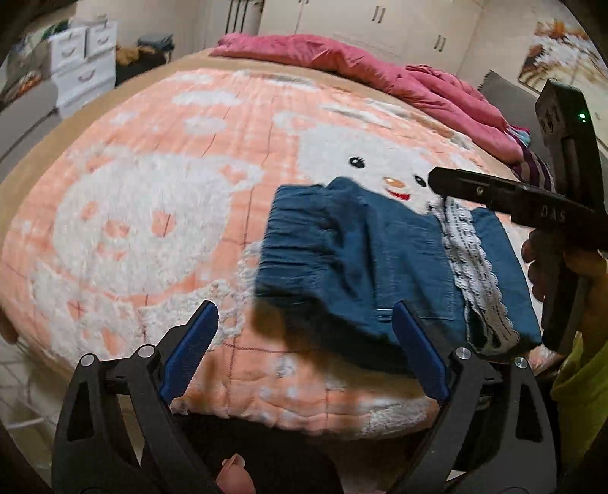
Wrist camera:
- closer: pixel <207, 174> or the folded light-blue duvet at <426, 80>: not found
- farther item, pixel <398, 371> vs pixel <301, 164>: pixel <301, 164>
- closer to camera (pixel <110, 187> vs pixel <305, 112>): pixel <110, 187>
- pixel of the pink duvet: <380, 72>
